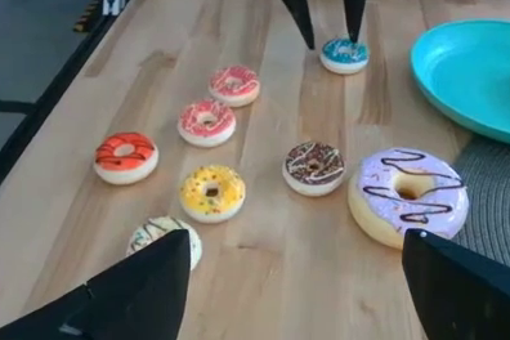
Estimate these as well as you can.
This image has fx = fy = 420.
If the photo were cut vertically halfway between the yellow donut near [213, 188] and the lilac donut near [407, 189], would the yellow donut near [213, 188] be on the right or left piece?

Left.

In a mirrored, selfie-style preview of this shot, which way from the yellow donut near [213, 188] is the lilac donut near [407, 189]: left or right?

Left.

